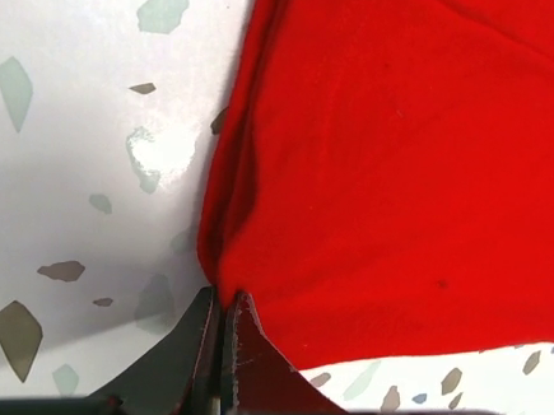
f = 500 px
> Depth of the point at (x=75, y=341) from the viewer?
That's 137 mm.
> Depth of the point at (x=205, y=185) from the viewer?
That's 136 mm.
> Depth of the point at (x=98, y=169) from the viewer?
That's 119 mm.
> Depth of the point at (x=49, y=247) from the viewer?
That's 122 mm.
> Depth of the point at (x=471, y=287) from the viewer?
That's 217 mm.
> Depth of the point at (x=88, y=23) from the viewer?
That's 105 mm.
